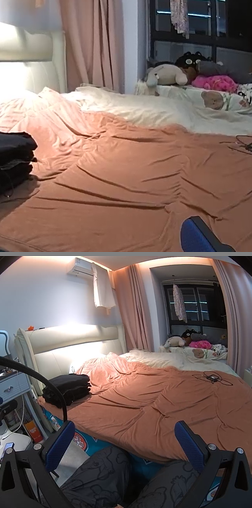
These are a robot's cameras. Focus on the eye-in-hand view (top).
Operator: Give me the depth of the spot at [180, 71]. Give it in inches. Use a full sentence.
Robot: From where the picture was taken, the spot at [180, 71] is about 78.3 in away.
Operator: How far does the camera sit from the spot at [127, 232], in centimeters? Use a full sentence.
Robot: The spot at [127, 232] lies at roughly 41.0 cm from the camera.
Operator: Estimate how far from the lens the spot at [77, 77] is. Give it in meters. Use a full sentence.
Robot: The z-distance from the camera to the spot at [77, 77] is 2.056 m.
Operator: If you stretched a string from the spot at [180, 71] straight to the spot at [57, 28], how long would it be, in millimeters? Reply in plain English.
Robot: Straight-line distance, the spot at [180, 71] to the spot at [57, 28]: 1109 mm.
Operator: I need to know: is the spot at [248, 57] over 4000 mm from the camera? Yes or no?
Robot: No.
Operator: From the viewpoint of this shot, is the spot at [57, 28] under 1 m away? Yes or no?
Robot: No.
